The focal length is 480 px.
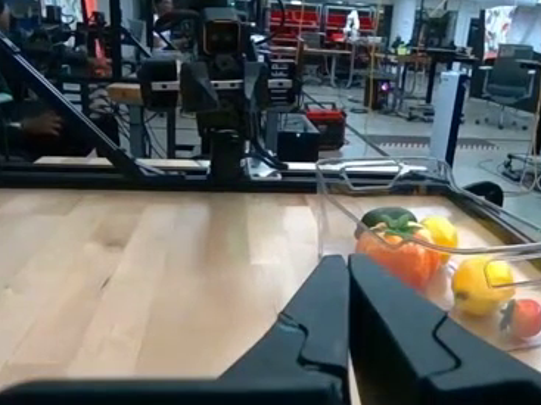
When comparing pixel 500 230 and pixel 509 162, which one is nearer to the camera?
pixel 500 230

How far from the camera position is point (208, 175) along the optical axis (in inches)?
28.76

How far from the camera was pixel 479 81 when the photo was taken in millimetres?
4618

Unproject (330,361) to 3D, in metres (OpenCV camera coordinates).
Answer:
(0.008, 0.021, 0.062)

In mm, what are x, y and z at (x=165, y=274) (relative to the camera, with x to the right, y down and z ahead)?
(-102, 71, 476)

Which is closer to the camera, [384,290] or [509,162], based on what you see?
[384,290]

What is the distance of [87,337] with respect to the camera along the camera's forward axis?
375 mm

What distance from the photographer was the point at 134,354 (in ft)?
1.184

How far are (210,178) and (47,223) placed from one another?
9.35 inches

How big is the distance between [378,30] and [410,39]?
416mm

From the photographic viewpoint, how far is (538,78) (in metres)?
3.937

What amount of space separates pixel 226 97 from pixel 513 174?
4.212 metres

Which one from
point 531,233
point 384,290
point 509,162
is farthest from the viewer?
point 509,162

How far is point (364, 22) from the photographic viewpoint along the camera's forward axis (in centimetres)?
464.9

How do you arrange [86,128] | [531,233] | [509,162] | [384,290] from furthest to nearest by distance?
[509,162] → [86,128] → [531,233] → [384,290]

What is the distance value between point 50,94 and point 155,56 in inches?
8.23

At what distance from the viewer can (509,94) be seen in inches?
165.79

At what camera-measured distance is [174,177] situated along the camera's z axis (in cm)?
71.5

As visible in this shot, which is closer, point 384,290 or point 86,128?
point 384,290

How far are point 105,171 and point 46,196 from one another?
0.313 ft

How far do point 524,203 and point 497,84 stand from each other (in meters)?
1.282

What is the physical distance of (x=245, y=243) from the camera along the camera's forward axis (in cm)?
55.2

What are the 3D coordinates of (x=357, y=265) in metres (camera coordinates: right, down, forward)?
(0.018, 0.013, 0.098)
